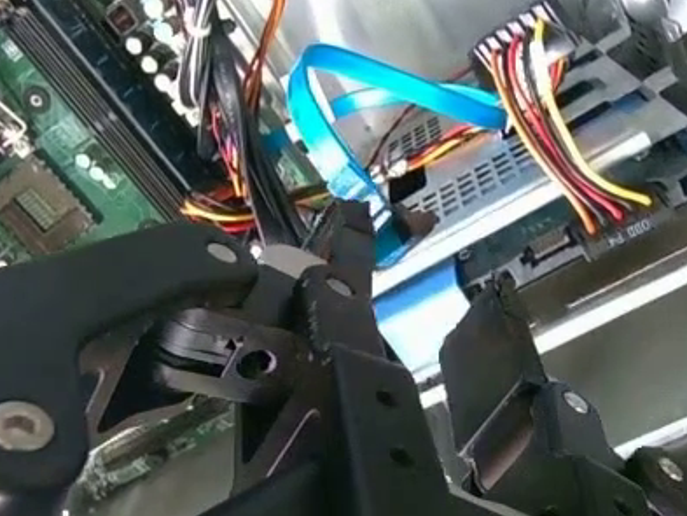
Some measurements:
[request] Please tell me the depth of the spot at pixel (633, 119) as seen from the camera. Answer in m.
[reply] 0.197
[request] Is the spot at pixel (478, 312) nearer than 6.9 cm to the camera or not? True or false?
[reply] false
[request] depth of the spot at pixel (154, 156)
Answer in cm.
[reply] 30.9
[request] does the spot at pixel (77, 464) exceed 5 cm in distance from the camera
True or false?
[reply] true
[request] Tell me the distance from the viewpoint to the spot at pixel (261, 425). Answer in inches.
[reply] 4.2
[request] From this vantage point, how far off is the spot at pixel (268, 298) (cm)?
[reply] 11.0
